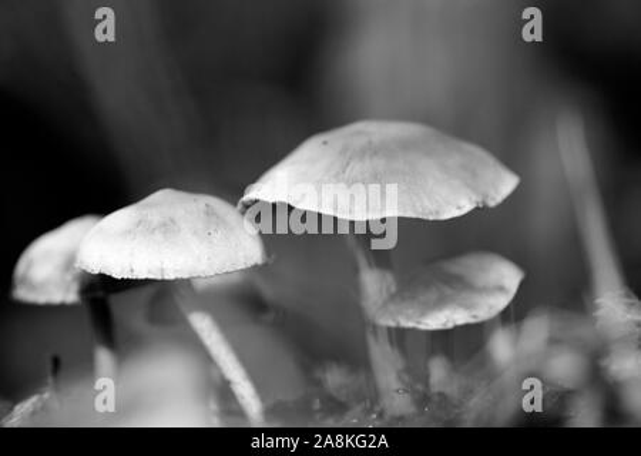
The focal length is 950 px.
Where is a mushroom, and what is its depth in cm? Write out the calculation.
Pixel: (413, 194)
Edges: (385, 408), (391, 123)
Size in pixels = √((391 − 385)² + (408 − 123)²) = 285 px
True size ≈ 4.6 cm
Distance from the camera = focal length × true size / size in pixels = 950 × 4.6 / 285 = 15.3 cm
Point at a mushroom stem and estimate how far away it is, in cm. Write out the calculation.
Pixel: (378, 334)
Edges: (363, 235), (396, 415)
Size in pixels = √((396 − 363)² + (415 − 235)²) = 183 px
True size ≈ 3.1 cm
Distance from the camera = focal length × true size / size in pixels = 950 × 3.1 / 183 = 16.1 cm
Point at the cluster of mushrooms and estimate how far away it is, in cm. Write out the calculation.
Pixel: (231, 250)
Edges: (17, 280), (517, 181)
Size in pixels = √((517 − 17)² + (280 − 181)²) = 510 px
True size ≈ 8.2 cm
Distance from the camera = focal length × true size / size in pixels = 950 × 8.2 / 510 = 15.3 cm
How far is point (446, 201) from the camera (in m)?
0.15
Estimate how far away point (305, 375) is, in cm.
16.9
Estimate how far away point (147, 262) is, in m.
0.14
